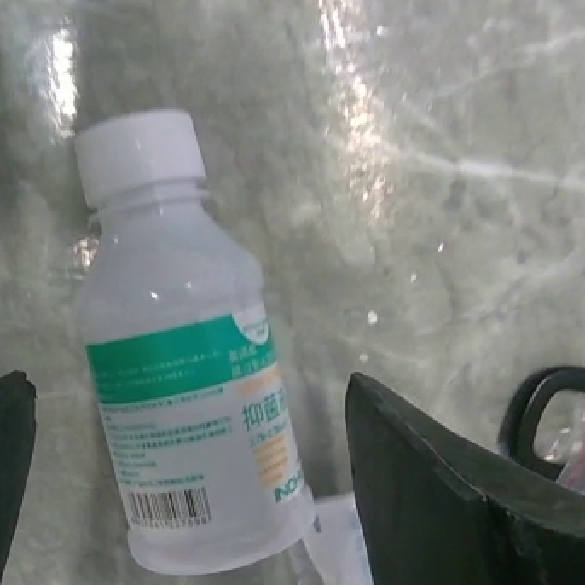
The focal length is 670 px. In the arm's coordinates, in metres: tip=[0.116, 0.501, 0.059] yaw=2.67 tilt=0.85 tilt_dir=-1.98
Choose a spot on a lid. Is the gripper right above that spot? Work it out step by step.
Lid: pixel (128, 152)
Spot straight below the gripper: (189, 386)
Offset right in the image ≈ -0.014 m
Offset up in the image ≈ 0.051 m
Image right, in the arm's axes = (cos(yaw), sin(yaw)) = (cos(2.67), sin(2.67)) = (-0.891, 0.454)
Image up, in the arm's axes = (-sin(yaw), cos(yaw)) = (-0.454, -0.891)
Move = offset right × image right + offset up × image up = -0.014 × (-0.891, 0.454) + 0.051 × (-0.454, -0.891) = (-0.011, -0.052) m
Target = tip + move = (0.116, 0.501) + (-0.011, -0.052) = (0.105, 0.449) m
Distance to move = √((-0.011)² + (-0.052)²) = 0.053 m
Lined up (within 0.02 m)? 0.053 ≥ 0.02, so no
